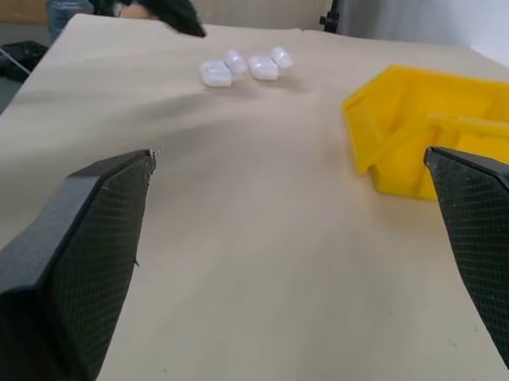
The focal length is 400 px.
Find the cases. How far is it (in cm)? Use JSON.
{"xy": [233, 58], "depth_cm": 53.3}
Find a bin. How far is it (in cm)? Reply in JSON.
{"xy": [469, 129], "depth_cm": 29.6}
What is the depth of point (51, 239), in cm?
6.0
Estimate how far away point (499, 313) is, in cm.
7.2
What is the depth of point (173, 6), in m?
0.390
